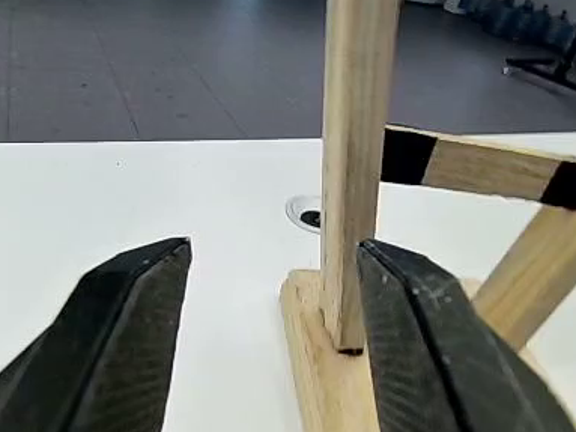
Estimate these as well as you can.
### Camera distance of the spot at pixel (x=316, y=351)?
23.1 centimeters

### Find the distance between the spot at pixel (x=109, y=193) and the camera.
34.9 centimeters

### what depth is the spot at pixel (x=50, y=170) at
35.4 centimeters

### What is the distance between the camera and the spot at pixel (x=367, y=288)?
9.0 centimeters

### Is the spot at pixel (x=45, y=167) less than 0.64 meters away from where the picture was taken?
yep

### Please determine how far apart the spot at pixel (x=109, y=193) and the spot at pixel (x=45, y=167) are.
5.6 centimeters

